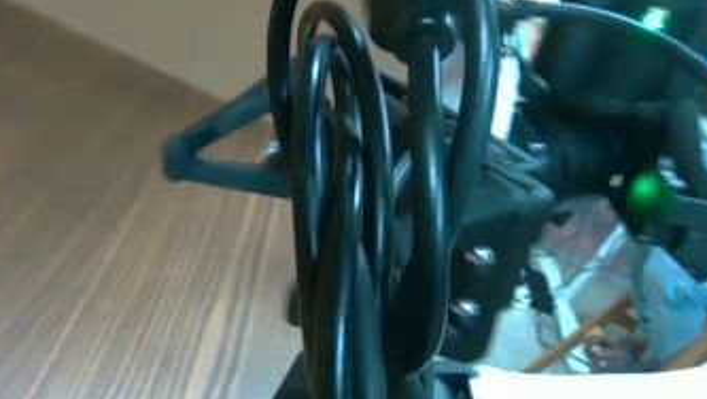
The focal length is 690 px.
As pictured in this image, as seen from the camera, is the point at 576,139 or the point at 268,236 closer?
the point at 576,139

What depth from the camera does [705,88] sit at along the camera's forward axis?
30.1cm

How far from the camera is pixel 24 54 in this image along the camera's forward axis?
80.5 centimetres

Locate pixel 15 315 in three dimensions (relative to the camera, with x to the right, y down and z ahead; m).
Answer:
(-0.263, 0.089, 0.543)

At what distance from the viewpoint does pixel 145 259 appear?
653 mm

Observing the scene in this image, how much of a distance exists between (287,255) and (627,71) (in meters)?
0.517

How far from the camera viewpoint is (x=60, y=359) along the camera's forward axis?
53.4cm

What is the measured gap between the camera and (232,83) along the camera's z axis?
0.934 m

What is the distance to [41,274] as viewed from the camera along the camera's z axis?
1.908ft

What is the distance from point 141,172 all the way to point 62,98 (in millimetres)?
136

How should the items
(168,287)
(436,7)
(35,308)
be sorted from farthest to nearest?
(168,287), (35,308), (436,7)

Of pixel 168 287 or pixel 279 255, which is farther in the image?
pixel 279 255

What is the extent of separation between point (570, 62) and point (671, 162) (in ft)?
0.237

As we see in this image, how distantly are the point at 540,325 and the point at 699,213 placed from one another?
2140 millimetres

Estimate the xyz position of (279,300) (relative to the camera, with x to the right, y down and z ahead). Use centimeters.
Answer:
(-7.4, 9.9, 69.7)

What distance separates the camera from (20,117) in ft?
2.351

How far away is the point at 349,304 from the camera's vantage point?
0.231 ft

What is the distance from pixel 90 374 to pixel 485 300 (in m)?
0.398

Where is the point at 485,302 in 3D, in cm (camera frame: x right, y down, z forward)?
(4.5, 3.5, 23.9)

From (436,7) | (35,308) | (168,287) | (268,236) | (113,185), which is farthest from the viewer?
(268,236)

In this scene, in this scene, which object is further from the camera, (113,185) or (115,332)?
(113,185)

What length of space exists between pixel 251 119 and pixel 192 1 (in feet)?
2.127

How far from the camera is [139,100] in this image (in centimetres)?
84.2
